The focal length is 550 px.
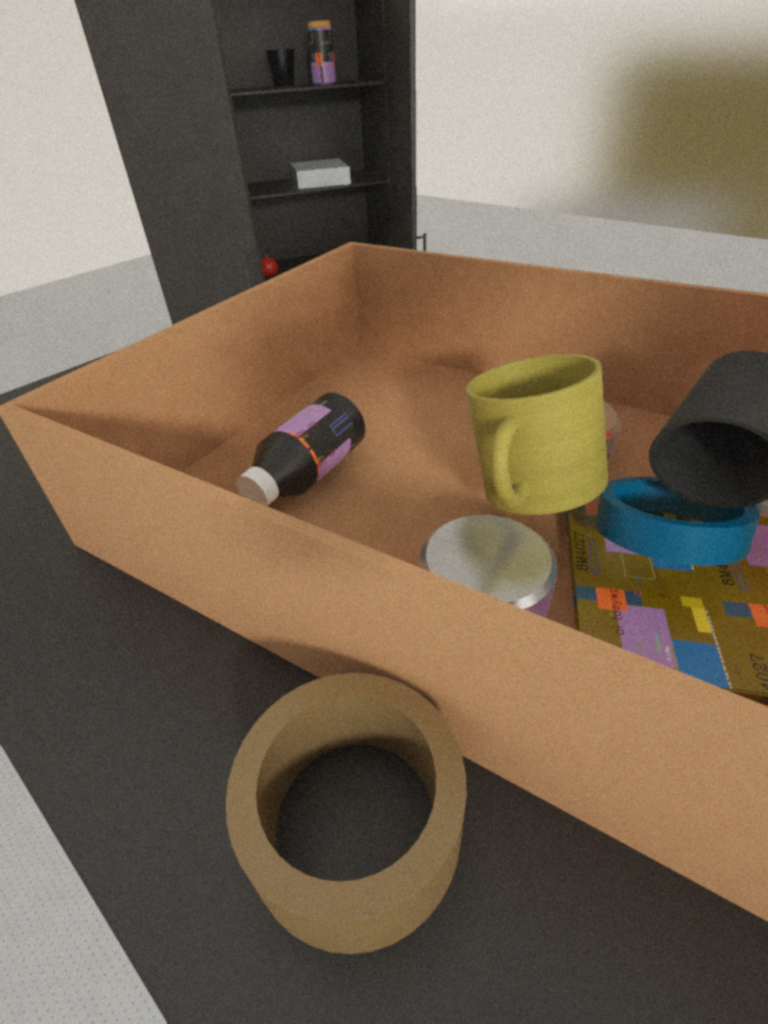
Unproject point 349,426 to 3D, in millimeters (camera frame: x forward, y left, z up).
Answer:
(457, 29, 72)

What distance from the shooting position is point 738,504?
33.6cm

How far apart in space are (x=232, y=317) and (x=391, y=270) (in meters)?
0.196

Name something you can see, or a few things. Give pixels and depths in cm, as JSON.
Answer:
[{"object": "bottle", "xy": [303, 449], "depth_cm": 42.1}, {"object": "mug", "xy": [543, 434], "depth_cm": 33.2}]

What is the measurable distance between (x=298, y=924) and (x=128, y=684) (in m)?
0.178

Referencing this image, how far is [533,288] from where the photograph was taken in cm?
51.6

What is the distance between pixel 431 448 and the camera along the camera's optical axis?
0.495 m

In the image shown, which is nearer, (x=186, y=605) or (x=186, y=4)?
(x=186, y=605)

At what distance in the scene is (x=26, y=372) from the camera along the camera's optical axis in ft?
9.027

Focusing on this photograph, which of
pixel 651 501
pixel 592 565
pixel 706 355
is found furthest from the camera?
pixel 706 355

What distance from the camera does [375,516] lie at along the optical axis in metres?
0.427

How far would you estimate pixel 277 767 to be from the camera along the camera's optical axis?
10.11 inches

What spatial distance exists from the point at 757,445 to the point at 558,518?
13.4 cm

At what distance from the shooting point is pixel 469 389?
14.36 inches

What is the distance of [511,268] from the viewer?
1.694 ft

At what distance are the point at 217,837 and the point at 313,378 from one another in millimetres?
459

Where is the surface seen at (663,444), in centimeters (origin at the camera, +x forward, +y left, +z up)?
(35.0, -17.9, 4.3)

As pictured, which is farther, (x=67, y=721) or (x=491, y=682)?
(x=67, y=721)
